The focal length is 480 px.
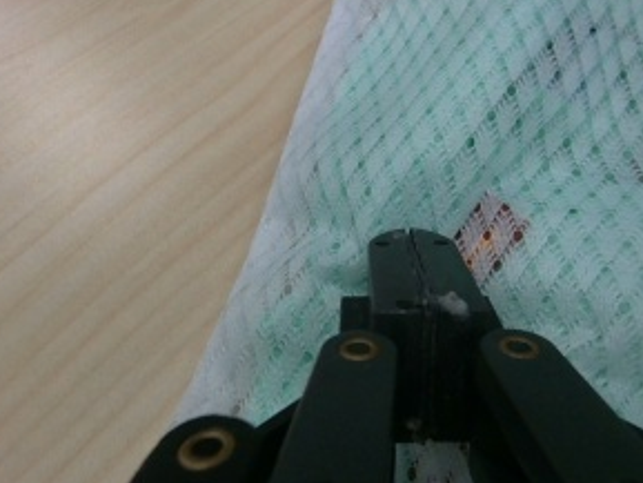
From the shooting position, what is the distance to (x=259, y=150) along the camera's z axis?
14.8 cm

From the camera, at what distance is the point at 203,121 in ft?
0.516

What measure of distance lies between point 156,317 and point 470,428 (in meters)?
0.086

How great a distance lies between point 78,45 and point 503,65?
0.149 m

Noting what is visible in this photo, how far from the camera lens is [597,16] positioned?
141 mm

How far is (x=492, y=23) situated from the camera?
144 millimetres

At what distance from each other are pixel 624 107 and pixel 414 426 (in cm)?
10.6

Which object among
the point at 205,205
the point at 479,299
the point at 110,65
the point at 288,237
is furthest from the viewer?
the point at 110,65

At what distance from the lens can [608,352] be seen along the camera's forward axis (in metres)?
0.088

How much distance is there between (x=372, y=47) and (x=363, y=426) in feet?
0.424

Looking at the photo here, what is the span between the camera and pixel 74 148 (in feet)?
0.527

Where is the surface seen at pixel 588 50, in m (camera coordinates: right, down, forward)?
(0.078, -0.056, 0.134)

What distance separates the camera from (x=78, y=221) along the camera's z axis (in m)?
0.148

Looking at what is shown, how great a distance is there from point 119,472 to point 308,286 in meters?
0.062

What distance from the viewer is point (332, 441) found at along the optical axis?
5.5 centimetres

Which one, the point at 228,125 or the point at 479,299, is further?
the point at 228,125

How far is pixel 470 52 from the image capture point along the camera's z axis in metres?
0.140

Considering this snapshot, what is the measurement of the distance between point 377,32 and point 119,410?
13.3 centimetres

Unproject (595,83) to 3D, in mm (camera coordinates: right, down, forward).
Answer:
(78, -45, 129)

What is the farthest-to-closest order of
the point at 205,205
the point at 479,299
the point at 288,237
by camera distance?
the point at 205,205 > the point at 288,237 > the point at 479,299

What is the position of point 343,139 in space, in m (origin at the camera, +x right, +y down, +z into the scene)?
(0.006, -0.028, 0.133)

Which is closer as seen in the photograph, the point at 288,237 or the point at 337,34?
the point at 288,237

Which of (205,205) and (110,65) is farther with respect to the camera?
(110,65)
